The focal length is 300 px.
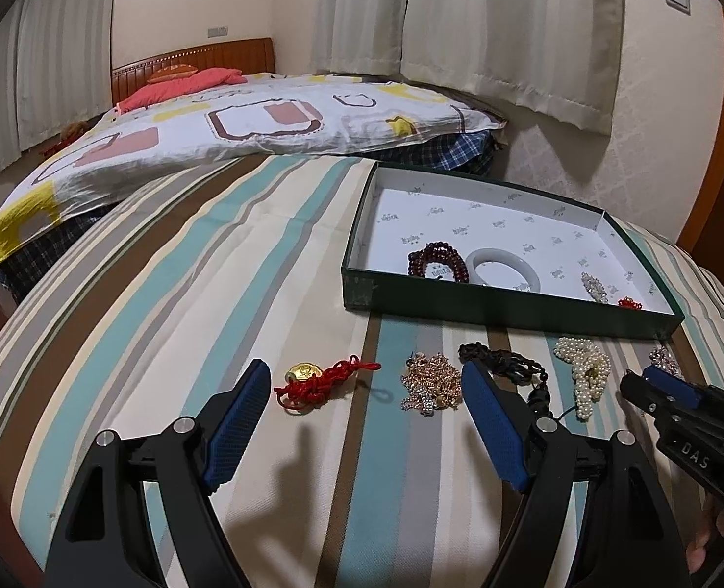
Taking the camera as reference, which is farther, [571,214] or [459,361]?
[571,214]

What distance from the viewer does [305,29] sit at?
4.913 ft

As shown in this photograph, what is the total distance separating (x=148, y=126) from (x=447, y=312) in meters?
0.76

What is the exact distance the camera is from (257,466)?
0.12m

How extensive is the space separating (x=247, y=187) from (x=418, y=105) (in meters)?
0.66

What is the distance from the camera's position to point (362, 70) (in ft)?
3.60

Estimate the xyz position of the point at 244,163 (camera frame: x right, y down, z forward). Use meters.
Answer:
(-0.187, -0.205, 0.422)

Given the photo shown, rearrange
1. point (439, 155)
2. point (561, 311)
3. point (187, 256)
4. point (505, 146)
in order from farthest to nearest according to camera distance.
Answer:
point (505, 146) → point (439, 155) → point (187, 256) → point (561, 311)

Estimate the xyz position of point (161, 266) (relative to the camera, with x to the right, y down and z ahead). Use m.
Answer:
(-0.178, -0.023, 0.225)

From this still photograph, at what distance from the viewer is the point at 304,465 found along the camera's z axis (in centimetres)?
12.6

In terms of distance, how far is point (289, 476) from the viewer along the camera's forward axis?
0.397 ft

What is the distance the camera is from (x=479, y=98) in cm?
87.4

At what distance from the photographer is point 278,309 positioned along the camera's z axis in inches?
7.78

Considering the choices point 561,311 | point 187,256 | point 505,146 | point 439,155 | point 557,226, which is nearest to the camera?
point 561,311

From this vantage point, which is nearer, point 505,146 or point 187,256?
point 187,256

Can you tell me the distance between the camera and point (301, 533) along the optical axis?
0.10 meters

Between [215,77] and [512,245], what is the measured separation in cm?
210.2

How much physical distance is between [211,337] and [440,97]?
3.470 feet

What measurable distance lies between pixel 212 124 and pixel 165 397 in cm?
59.2

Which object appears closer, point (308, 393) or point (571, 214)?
point (308, 393)

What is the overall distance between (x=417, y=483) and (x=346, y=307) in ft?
0.39

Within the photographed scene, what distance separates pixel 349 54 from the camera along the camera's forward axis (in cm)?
109.3

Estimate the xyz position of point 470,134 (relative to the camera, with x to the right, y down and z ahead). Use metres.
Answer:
(0.328, -0.484, 0.782)
